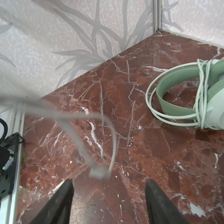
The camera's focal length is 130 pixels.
what's the side-to-side gap from the fingers to the plug located at [98, 173]
Answer: 0.019 m to the left
Going 0.09 m along the direction the fingers point: short of the plug located at [98, 173] still?
Answer: yes
